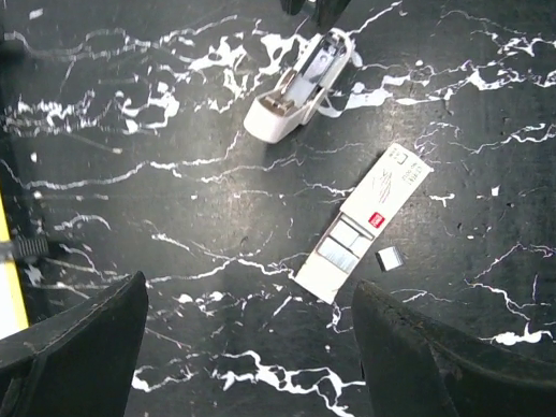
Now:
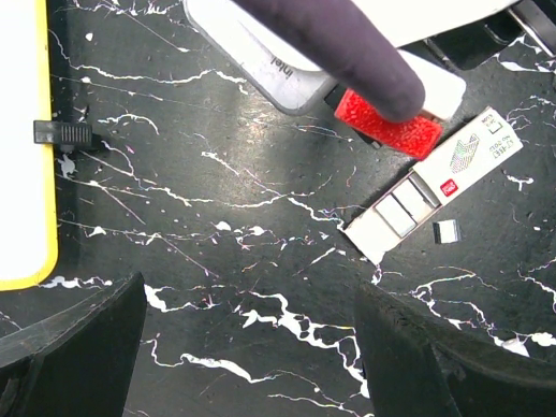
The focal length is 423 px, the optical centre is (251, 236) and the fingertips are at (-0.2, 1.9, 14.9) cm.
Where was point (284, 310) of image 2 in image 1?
[259, 364]
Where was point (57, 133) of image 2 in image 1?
[15, 250]
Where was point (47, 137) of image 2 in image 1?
[7, 254]
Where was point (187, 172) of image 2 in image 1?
[142, 256]
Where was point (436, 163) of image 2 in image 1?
[359, 201]
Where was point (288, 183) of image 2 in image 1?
[234, 246]
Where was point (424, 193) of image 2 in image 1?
[358, 229]
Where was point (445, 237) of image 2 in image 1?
[388, 264]
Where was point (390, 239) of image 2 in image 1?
[338, 276]
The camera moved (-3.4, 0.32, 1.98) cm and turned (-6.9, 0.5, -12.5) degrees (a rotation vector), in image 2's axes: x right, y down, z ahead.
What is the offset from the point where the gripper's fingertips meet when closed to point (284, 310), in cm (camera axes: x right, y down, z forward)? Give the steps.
Match in image 1: (259, 364)
Lens distortion: small
With the camera's turn undone = (259, 364) rotated by (6.9, -0.5, 12.5) degrees = (233, 309)
Shift in x = 233 − 284 = -51 px
Pixels from centre = 233 − 251 = -18 px
Depth = (focal length × move right − pixels from centre × move ahead) / shift = (423 × (-3.4) − (-18) × 1.98) / (-51) = (-1438.2 − (-35.64)) / (-51) = -1402.56 / (-51) = 27.5 cm
Right of the camera = (x − centre x) × depth / focal length = (284 − 251) × 27.5 / 423 = 2.1 cm
Down from the camera = (y − centre y) × depth / focal length = (310 − 236) × 27.5 / 423 = 4.8 cm
Offset = (right, down, depth) − fingertips = (2.1, 4.8, 27.5) − (-0.2, 1.9, 14.9) = (2.3, 2.9, 12.6) cm
Between the fingers? no
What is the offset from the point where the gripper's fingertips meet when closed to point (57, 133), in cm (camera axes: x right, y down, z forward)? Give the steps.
Match in image 1: (15, 250)
Lens distortion: small
With the camera's turn undone = (15, 250) rotated by (6.9, -0.5, 12.5) degrees = (16, 147)
Shift in x = 16 − 57 = -41 px
Pixels from centre = 16 − 251 = -235 px
Depth = (focal length × move right − pixels from centre × move ahead) / shift = (423 × (-3.4) − (-235) × 1.98) / (-41) = (-1438.2 − (-465.3)) / (-41) = -972.9 / (-41) = 23.7 cm
Right of the camera ≈ -11.1 cm
Down from the camera ≈ -5.9 cm
Offset = (right, down, depth) − fingertips = (-11.1, -5.9, 23.7) − (-0.2, 1.9, 14.9) = (-10.9, -7.8, 8.8) cm
Between the fingers? no
